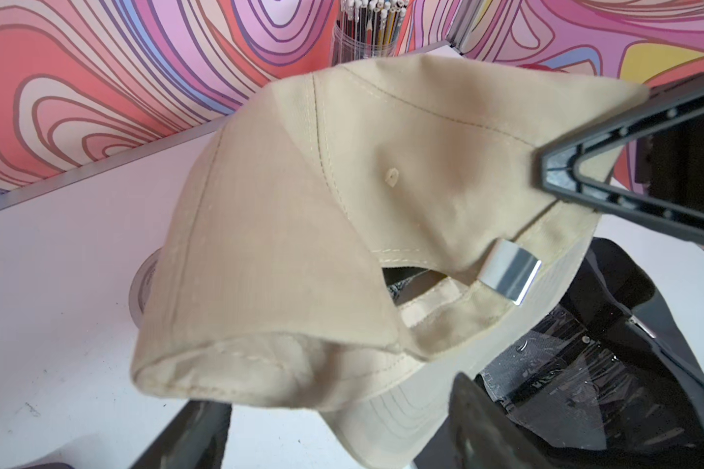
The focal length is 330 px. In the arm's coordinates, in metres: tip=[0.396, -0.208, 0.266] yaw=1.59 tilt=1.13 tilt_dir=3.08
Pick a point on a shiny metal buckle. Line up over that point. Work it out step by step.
Shiny metal buckle: pixel (508, 278)
Where the gripper would land: (286, 447)
Error right in the image ≈ 0.078 m
Error up in the image ≈ 0.046 m
Image right, in the arm's axes = (cos(yaw), sin(yaw)) = (cos(1.59), sin(1.59)) = (-0.019, 1.000)
Image up, in the arm's axes = (-sin(yaw), cos(yaw)) = (-1.000, -0.019)
Move = error right * image right + error up * image up = 0.078 * (-0.019, 1.000) + 0.046 * (-1.000, -0.019) = (-0.047, 0.077) m
Target = tip + move = (0.396, -0.208) + (-0.047, 0.077) = (0.349, -0.131) m
Distance to move = sqrt((-0.047)^2 + 0.077^2) = 0.090 m
Lined up already (within 0.02 m)? 0.090 >= 0.02, so no
